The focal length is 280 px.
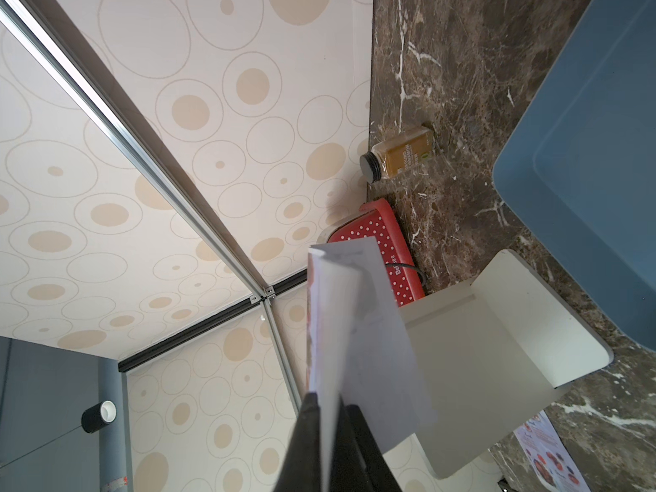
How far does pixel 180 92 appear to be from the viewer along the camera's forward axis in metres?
0.436

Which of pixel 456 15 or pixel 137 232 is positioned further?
pixel 137 232

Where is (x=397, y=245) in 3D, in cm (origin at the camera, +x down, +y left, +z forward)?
(-0.2, -15.5, 63.4)

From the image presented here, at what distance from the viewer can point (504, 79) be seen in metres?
0.279

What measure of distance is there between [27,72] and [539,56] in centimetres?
56.4

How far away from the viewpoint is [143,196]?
0.534 m

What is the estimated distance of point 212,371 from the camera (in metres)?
0.938

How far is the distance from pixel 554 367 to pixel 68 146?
28.53 inches

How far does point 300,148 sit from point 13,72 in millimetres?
437

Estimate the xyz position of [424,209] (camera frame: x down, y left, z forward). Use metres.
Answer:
(-0.063, -0.178, 0.525)

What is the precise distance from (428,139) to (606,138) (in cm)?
21.4

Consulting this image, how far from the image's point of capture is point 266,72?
0.473m

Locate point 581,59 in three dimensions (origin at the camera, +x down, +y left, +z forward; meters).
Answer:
(-0.120, -0.175, 0.197)

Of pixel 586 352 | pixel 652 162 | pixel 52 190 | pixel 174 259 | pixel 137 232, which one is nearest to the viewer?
pixel 652 162

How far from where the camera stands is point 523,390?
0.344 m

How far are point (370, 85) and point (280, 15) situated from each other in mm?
191

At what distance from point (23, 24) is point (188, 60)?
0.172 metres

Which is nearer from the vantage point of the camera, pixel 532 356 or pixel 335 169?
pixel 532 356

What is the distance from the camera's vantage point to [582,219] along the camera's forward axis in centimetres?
26.0

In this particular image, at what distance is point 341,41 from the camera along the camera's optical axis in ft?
1.598

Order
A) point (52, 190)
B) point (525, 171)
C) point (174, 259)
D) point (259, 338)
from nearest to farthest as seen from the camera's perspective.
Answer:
point (525, 171) < point (52, 190) < point (174, 259) < point (259, 338)

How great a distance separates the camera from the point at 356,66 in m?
0.531

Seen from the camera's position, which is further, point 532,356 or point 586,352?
point 532,356
